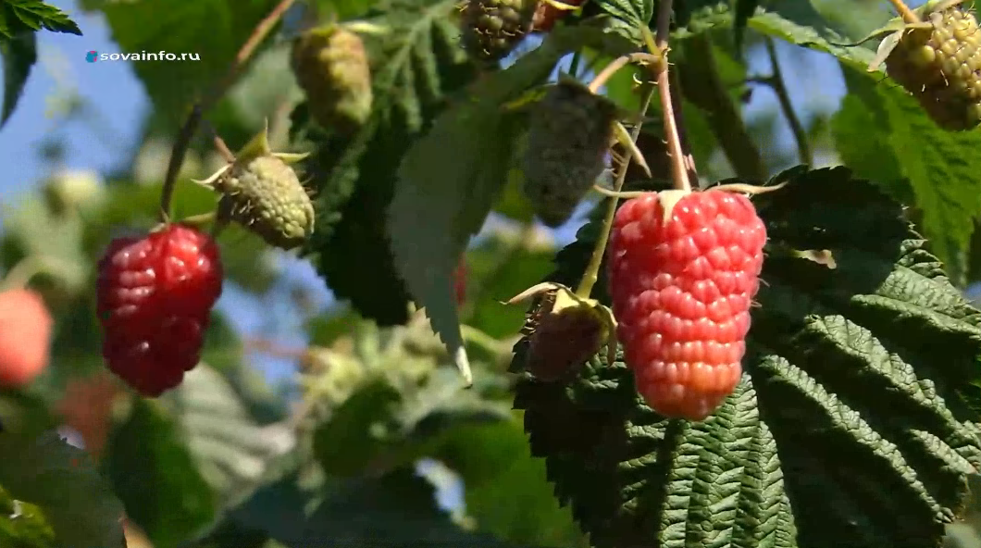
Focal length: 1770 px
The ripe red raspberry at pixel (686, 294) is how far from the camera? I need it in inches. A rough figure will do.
About 9 in from the camera.

